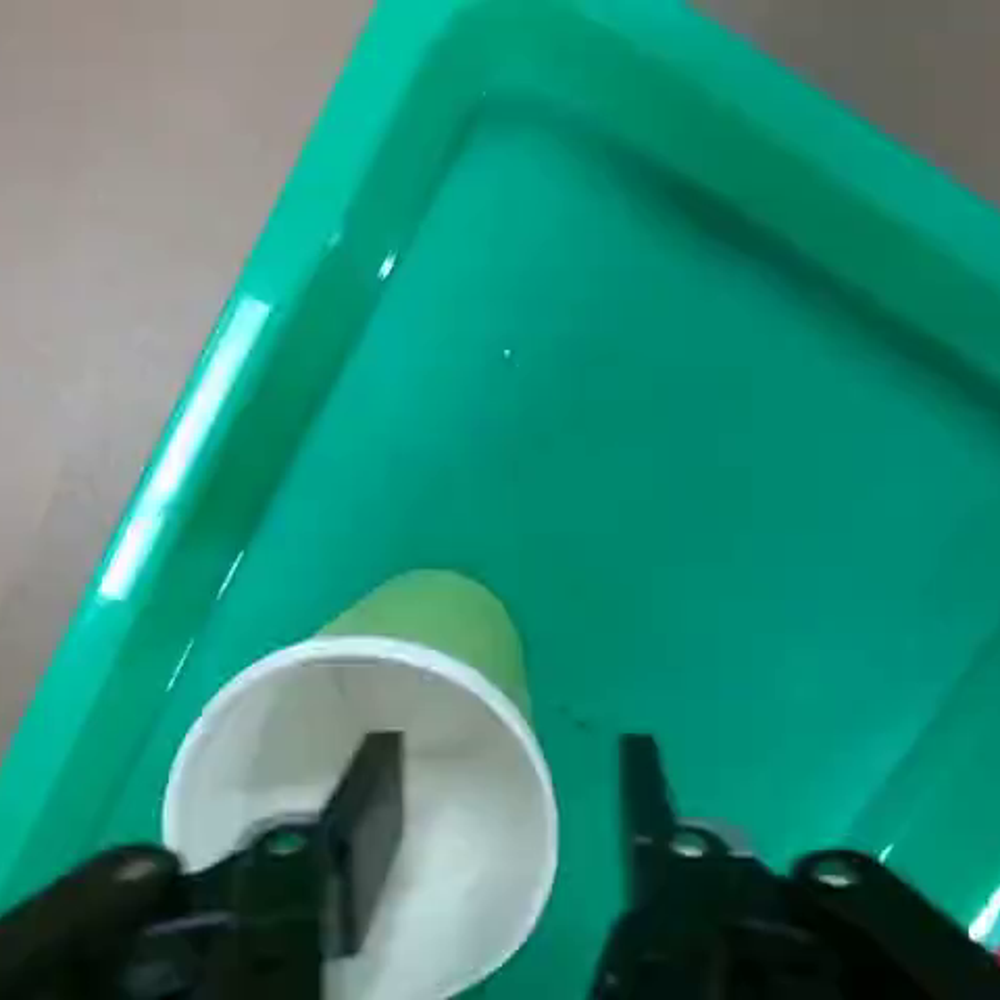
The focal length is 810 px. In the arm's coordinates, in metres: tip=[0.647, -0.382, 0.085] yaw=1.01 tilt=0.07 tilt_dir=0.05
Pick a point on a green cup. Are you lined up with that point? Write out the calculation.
Green cup: at (465, 834)
Spot straight below the gripper: (512, 773)
Gap right in the image ~ -0.010 m
Gap up in the image ~ -0.017 m
Image right, in the arm's axes = (cos(yaw), sin(yaw)) = (cos(1.01), sin(1.01)) = (0.532, 0.847)
Image up, in the arm's axes = (-sin(yaw), cos(yaw)) = (-0.847, 0.532)
Move = gap right * image right + gap up * image up = -0.010 * (0.532, 0.847) + (-0.017) * (-0.847, 0.532) = (0.009, -0.018) m
New position = tip + move = (0.647, -0.382) + (0.009, -0.018) = (0.656, -0.400) m
Length of the move = sqrt(0.009**2 + (-0.018)**2) = 0.02012 m
Lined up (within 0.02 m)? 0.02012 >= 0.02, so no
